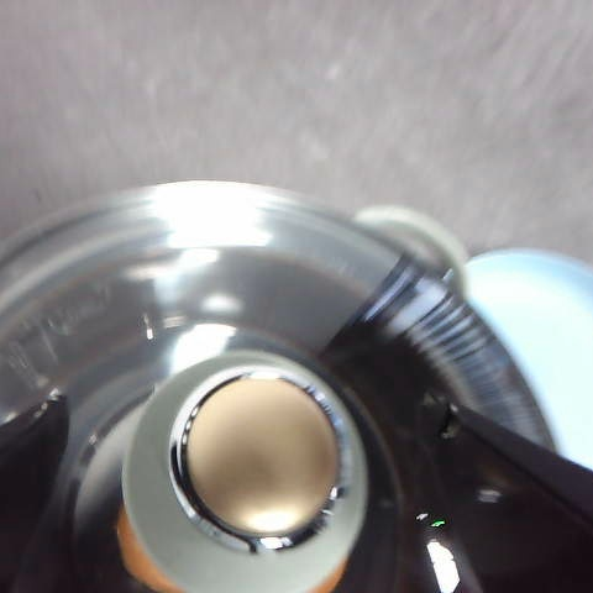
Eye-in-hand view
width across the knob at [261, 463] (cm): 4
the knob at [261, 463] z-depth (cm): 14
